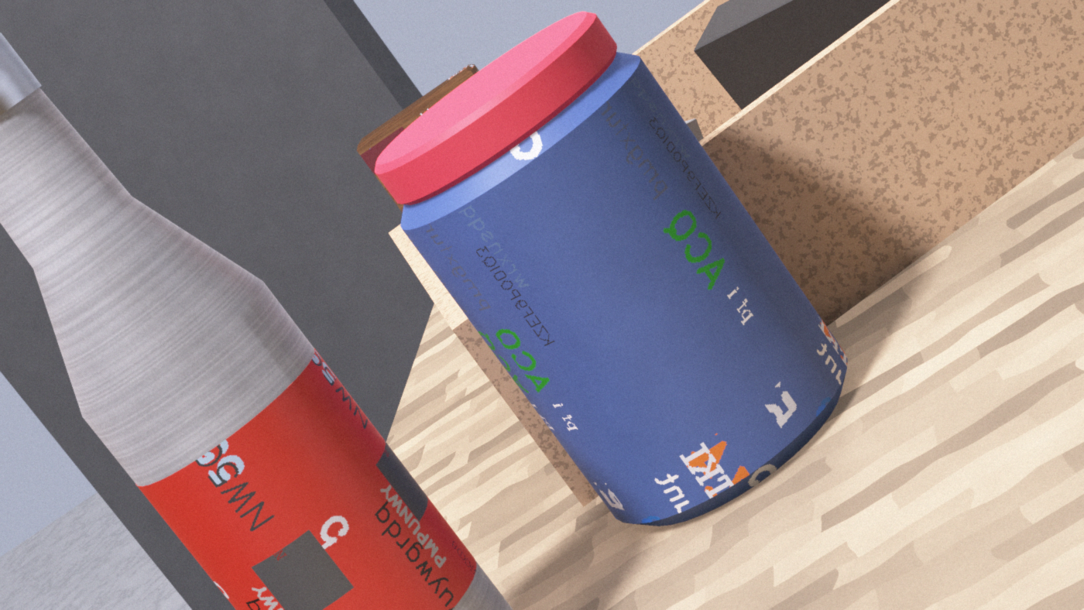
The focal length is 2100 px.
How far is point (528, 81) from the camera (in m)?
0.589
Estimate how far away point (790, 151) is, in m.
0.691
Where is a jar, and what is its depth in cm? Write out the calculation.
Position in the image: (615, 275)
Opposite edges: (473, 75), (759, 483)
Size in pixels = sqrt((759 - 473)**2 + (483 - 75)**2) = 498 px
True size ~ 15.2 cm
Distance = focal length * true size / size in pixels = 2100 * 15.2 / 498 = 64.1 cm
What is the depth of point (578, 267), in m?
0.596
